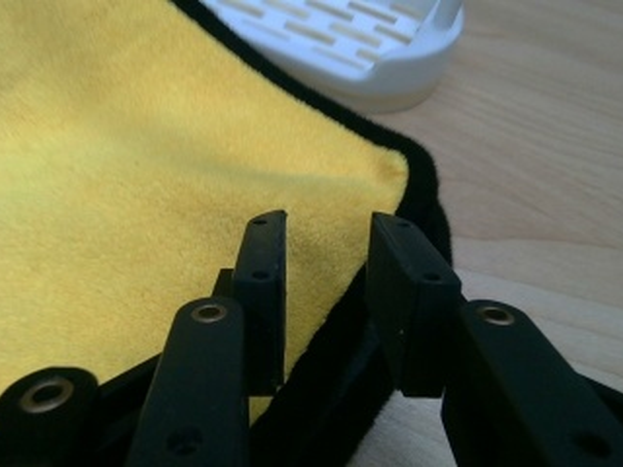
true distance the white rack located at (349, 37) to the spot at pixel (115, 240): 11.8 centimetres
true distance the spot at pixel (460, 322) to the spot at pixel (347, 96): 11.0 centimetres
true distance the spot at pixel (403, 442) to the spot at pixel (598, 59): 19.4 centimetres
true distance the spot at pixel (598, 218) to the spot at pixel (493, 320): 10.6 centimetres
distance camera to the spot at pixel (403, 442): 10.5 centimetres
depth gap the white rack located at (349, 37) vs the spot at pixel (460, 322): 9.7 centimetres
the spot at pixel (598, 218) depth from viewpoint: 14.9 centimetres
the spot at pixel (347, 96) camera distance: 15.7 centimetres
